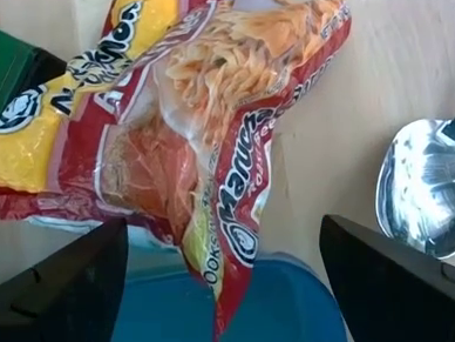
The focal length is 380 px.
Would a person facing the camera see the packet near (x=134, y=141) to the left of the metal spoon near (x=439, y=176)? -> no
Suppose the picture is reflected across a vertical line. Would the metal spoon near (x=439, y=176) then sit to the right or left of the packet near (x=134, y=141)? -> left
